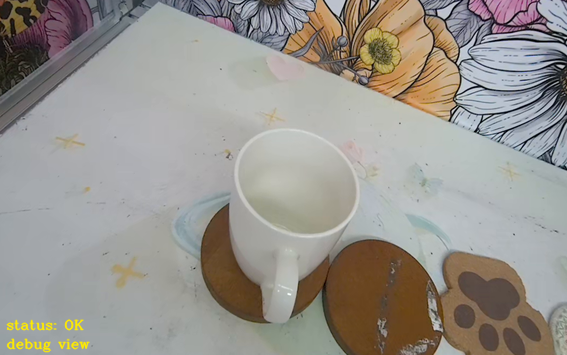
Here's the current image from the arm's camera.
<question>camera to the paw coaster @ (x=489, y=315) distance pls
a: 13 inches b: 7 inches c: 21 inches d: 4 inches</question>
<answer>a</answer>
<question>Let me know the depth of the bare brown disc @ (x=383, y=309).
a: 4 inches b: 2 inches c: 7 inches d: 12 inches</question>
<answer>d</answer>
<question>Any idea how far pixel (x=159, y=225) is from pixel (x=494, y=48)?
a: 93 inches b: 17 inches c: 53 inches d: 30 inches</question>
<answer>b</answer>
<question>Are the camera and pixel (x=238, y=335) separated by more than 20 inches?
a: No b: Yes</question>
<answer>a</answer>
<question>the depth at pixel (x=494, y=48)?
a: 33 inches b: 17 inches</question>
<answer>b</answer>
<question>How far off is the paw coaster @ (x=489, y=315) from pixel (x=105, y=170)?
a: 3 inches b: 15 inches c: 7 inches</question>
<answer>b</answer>
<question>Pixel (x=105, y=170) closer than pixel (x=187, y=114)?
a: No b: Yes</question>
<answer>b</answer>
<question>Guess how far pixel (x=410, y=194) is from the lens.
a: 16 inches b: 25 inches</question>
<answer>a</answer>
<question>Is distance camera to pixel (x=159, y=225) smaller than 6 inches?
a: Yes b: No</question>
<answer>b</answer>
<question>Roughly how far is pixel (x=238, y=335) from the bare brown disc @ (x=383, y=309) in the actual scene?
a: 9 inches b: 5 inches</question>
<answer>b</answer>
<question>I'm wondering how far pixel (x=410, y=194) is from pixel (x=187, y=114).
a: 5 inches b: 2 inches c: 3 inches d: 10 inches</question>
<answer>d</answer>
